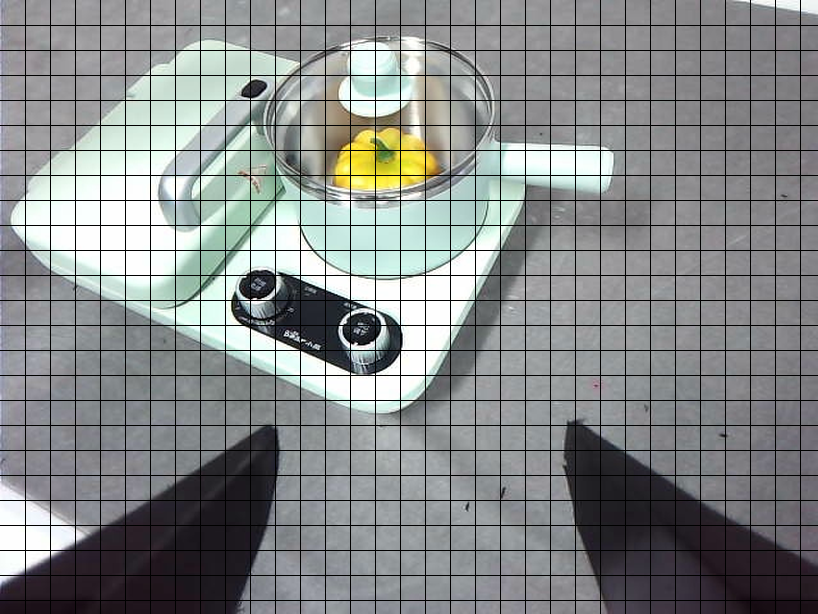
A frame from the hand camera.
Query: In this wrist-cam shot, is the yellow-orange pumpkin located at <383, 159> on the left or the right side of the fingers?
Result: That's left.
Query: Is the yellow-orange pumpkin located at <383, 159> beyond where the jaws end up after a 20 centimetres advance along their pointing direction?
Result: Yes.
